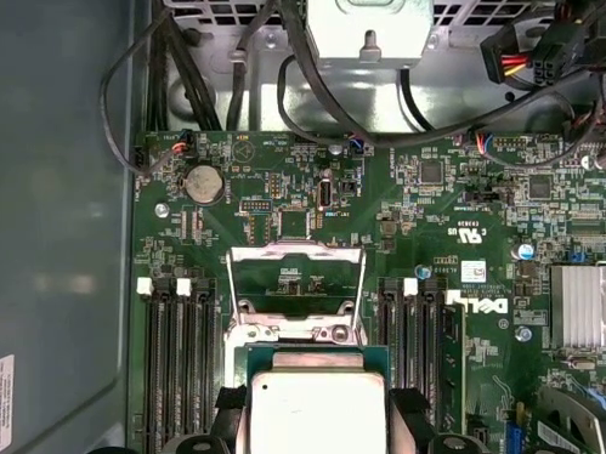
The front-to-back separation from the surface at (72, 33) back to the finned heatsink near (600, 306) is 6 cm.
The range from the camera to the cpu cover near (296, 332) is 25 cm.
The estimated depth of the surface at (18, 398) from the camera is 16 cm.
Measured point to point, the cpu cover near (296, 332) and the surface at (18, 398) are 13 cm apart.
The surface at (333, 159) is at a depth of 26 cm.
